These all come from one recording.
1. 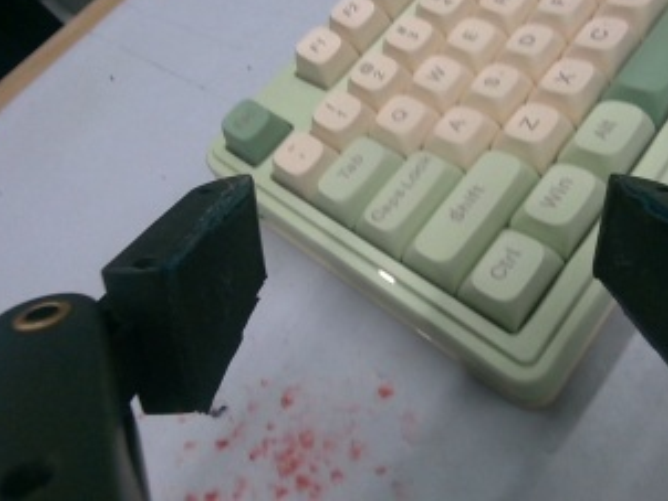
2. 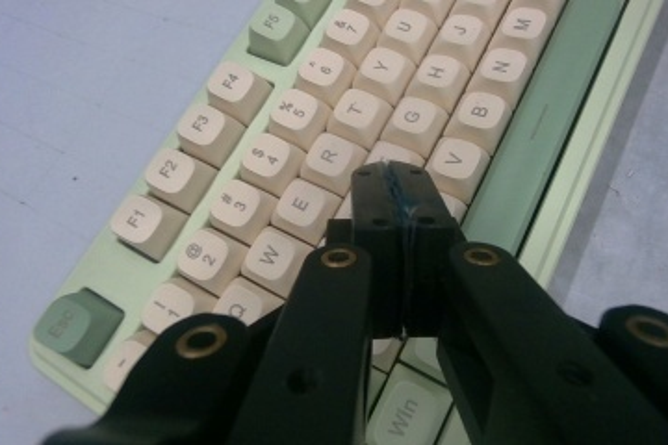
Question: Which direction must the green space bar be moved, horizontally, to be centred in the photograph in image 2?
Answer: left

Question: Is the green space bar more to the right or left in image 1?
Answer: right

